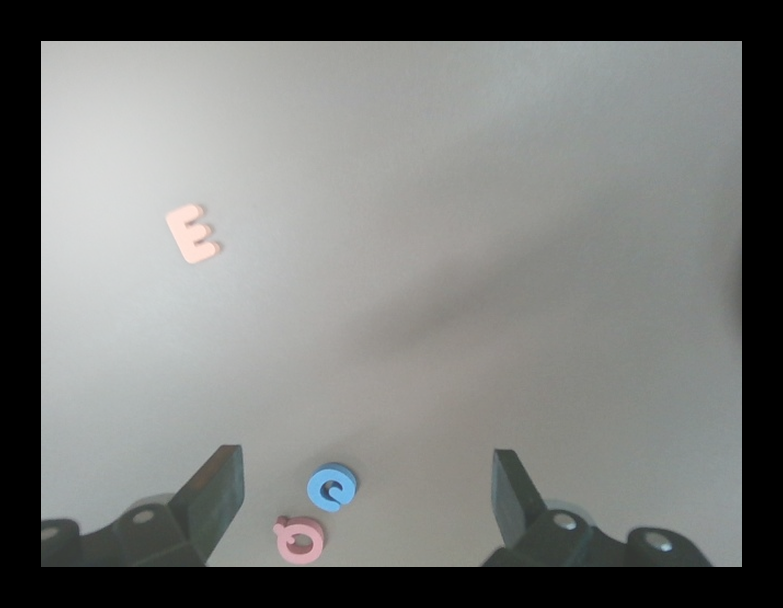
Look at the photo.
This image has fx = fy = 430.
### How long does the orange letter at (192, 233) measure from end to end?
0.033 m

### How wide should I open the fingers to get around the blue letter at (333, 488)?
0.035 m

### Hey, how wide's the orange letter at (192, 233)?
0.022 m

